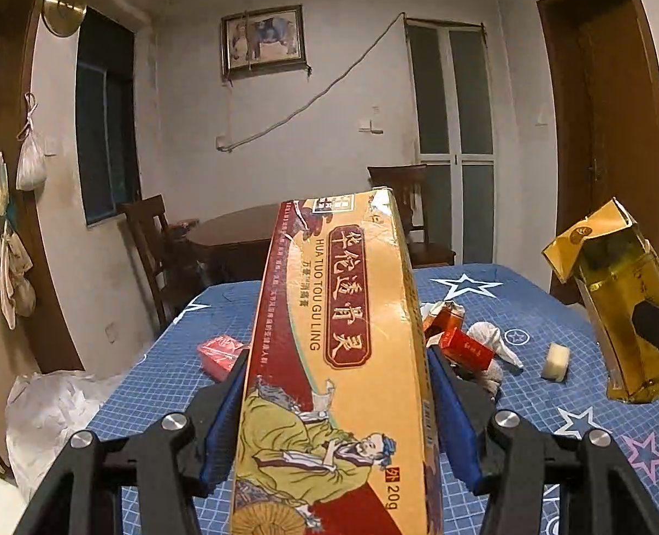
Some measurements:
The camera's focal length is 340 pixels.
(1) Which of the long yellow-and-red medicine box at (340,394) and the point at (83,171) is at the greater distance from the camera?
(A) the point at (83,171) (B) the long yellow-and-red medicine box at (340,394)
Solution: (A) the point at (83,171)
(2) How far away from the viewer does the point at (552,146) sit?
(A) 1.5 feet (B) 5.5 feet (C) 2.9 feet (D) 10.6 feet
Solution: (B) 5.5 feet
(3) Depth reading at the point at (388,61)?
(A) 6.5 feet (B) 3.3 feet
Solution: (A) 6.5 feet
